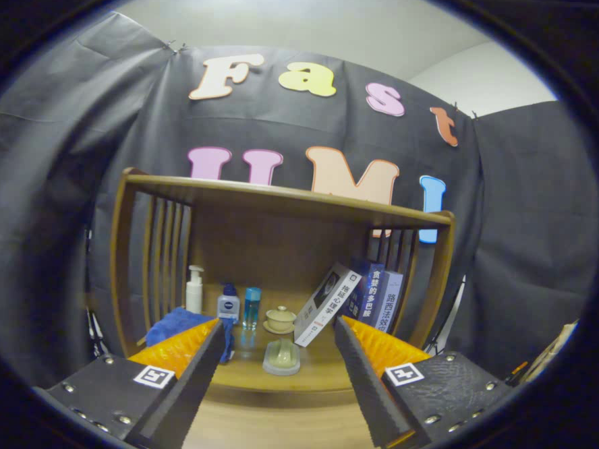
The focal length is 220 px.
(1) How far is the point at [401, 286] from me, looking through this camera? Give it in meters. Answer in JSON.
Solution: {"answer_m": 0.423}
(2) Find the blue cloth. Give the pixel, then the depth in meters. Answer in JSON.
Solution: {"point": [174, 323], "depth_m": 0.374}
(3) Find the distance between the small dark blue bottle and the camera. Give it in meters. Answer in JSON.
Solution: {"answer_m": 0.532}
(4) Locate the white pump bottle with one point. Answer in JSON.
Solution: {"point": [194, 290]}
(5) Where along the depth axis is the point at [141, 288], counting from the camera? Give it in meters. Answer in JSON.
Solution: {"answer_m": 0.572}
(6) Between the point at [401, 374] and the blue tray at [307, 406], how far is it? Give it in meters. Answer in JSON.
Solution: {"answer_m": null}
